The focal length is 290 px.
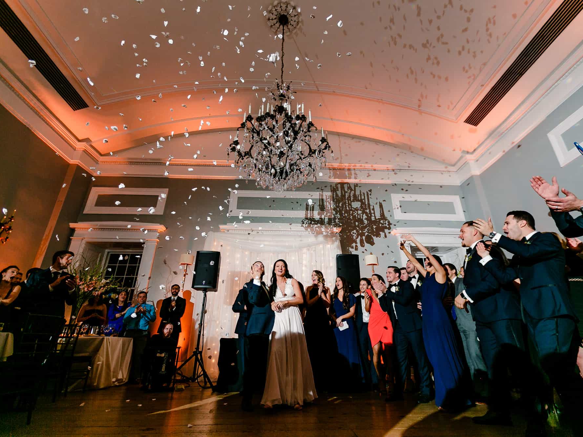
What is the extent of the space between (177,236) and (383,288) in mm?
4317

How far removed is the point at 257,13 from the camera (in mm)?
4583

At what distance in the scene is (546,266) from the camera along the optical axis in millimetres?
1789

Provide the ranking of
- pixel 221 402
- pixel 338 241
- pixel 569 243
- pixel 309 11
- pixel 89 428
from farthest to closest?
1. pixel 338 241
2. pixel 309 11
3. pixel 221 402
4. pixel 569 243
5. pixel 89 428

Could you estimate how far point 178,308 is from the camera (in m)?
4.50

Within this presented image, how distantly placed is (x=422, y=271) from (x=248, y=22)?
4.54m

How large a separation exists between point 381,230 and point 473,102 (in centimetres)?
296

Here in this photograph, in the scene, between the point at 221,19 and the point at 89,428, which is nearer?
the point at 89,428

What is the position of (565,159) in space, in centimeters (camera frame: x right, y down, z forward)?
(410, -89, 425)

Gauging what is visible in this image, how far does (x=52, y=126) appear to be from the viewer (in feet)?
18.6

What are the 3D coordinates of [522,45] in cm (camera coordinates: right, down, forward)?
(350, -262, 432)

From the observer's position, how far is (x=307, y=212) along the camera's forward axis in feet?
20.8

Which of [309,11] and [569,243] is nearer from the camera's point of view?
[569,243]

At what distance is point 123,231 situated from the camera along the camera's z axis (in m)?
6.02

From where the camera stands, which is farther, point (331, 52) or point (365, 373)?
point (331, 52)

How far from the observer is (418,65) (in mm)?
5086

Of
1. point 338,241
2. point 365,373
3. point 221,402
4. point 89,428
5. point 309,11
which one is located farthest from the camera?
point 338,241

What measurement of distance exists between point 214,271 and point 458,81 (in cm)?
555

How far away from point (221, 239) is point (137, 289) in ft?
5.83

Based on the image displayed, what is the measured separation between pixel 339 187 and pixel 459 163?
111 inches

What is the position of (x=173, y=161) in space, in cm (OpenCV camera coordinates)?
(-270, -131, 674)

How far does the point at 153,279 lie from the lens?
570cm

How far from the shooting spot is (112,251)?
248 inches
